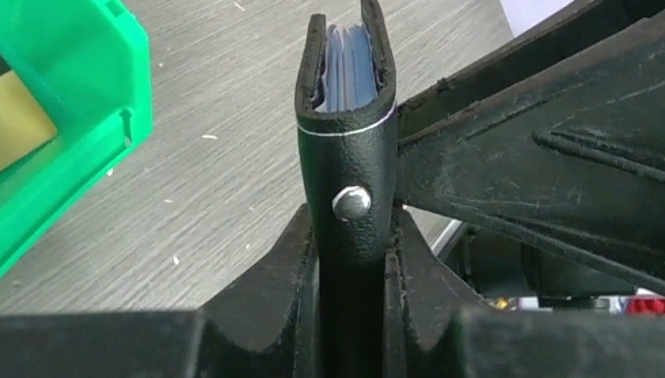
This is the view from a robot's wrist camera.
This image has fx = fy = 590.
1. Let me know the depth of pixel x=345, y=72. (in centimetres) Tell me briefly.
10.6 centimeters, roughly.
2. How far off is pixel x=608, y=112 from whoever took this picture in centimetres? Tell me briefly.
Depth: 11.9 centimeters.
3. What's the depth to pixel x=110, y=177 in centimetres? Tell me briefly.
It's about 31.1 centimeters away.
